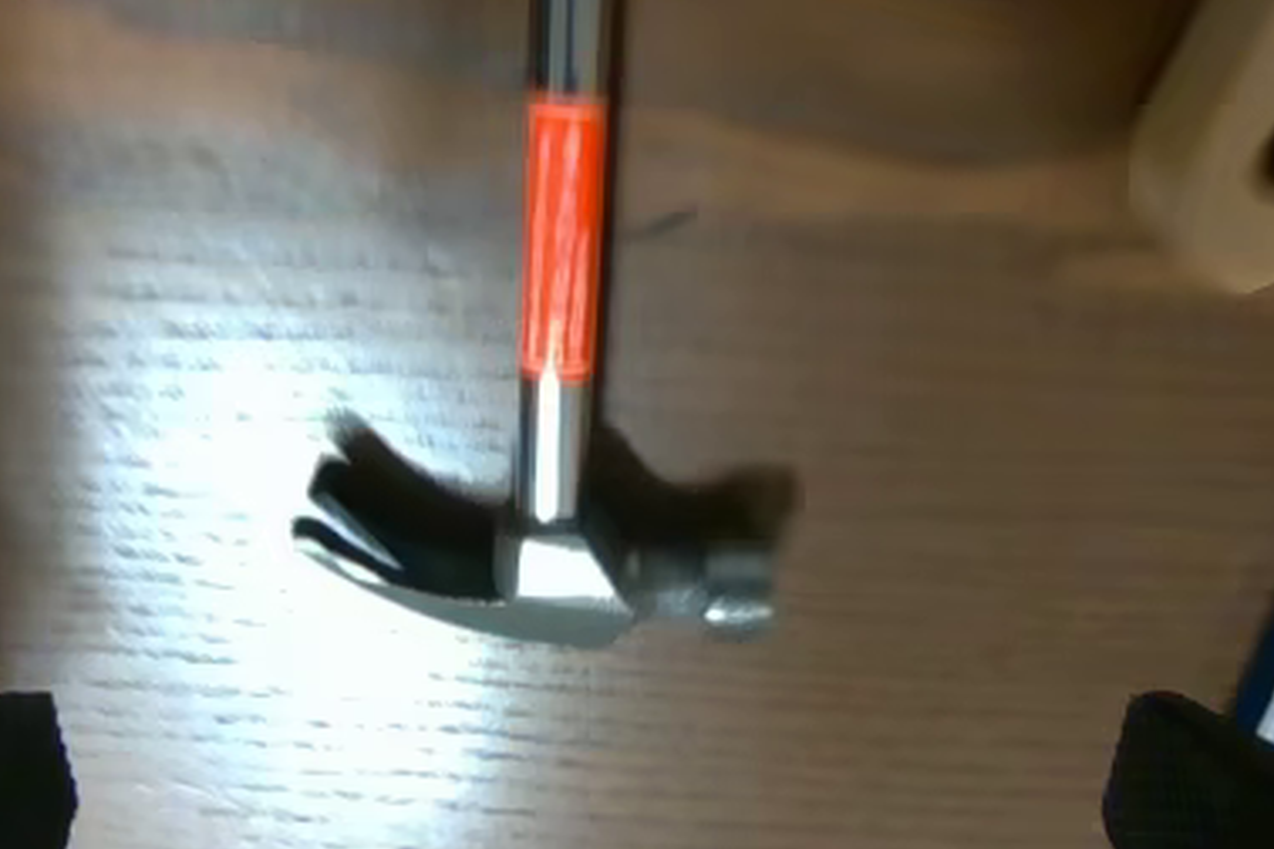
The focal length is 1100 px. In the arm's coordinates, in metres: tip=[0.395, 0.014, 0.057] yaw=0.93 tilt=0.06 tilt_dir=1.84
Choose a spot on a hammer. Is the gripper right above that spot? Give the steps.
Hammer: pixel (608, 550)
Going straight down, the gripper lands at: (565, 485)
Gap right in the picture: about 0.006 m
Gap up in the picture: about -0.010 m
Picture right, in the arm's axes = (cos(yaw), sin(yaw)) = (cos(0.93), sin(0.93)) = (0.598, 0.802)
Picture up, in the arm's axes = (-sin(yaw), cos(yaw)) = (-0.802, 0.598)
Move = gap right * picture right + gap up * picture up = 0.006 * (0.598, 0.802) + (-0.010) * (-0.802, 0.598) = (0.012, -0.001) m
Target = tip + move = (0.395, 0.014) + (0.012, -0.001) = (0.407, 0.013) m
Length of the move = sqrt(0.012^2 + (-0.001)^2) = 0.012 m
Lined up (within 0.02 m)? 0.012 < 0.02, so yes
